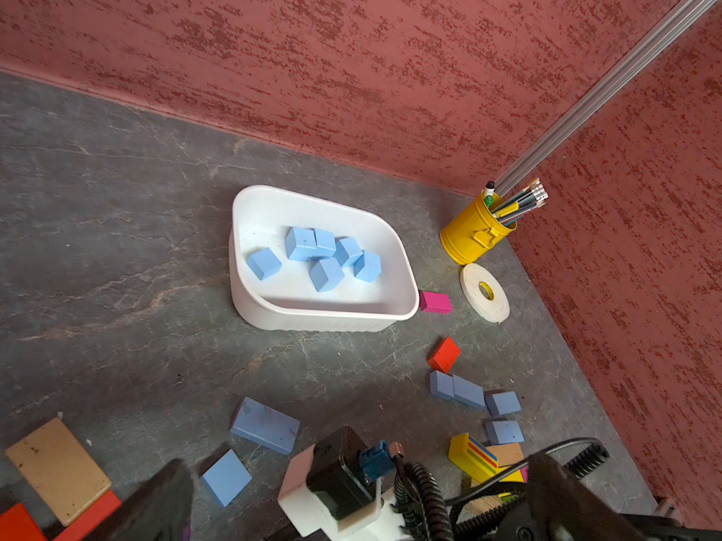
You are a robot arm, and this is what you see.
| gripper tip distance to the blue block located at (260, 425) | 25.6 centimeters. |
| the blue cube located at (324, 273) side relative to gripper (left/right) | Left. |
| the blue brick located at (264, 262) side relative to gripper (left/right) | Left. |
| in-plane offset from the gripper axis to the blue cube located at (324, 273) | 4.4 centimeters left / 10.2 centimeters down. |
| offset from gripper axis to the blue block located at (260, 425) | 9.3 centimeters left / 17.1 centimeters down. |
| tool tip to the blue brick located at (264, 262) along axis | 31.5 centimeters. |
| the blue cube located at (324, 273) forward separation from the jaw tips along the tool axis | 33.1 centimeters. |
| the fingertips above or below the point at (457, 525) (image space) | Above. |
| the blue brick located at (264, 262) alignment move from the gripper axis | 11.5 centimeters left / 8.1 centimeters down. |
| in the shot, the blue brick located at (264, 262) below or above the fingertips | Above. |
